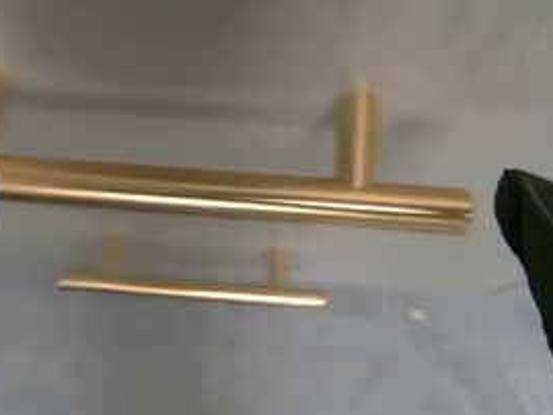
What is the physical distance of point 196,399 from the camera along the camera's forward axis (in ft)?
1.803

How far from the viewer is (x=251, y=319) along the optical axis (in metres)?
0.567

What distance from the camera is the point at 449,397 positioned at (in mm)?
567

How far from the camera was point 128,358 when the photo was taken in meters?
0.555

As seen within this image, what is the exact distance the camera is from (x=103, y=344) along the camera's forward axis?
55.6 cm

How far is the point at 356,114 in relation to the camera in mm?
189
